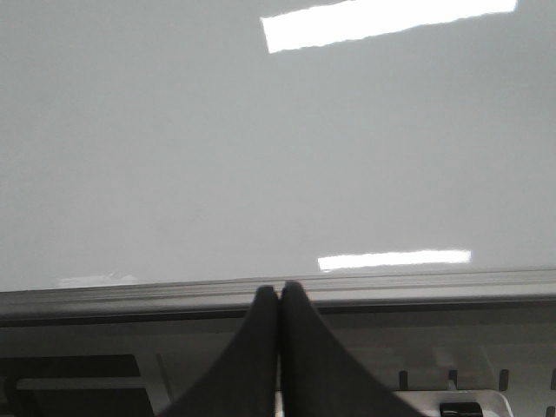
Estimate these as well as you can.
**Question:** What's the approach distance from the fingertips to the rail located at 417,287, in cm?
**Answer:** 14.3 cm

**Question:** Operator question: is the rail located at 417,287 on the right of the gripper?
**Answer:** Yes

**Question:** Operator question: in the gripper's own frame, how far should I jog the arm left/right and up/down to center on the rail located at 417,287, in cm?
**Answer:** Right 9.1 cm, down 8.3 cm

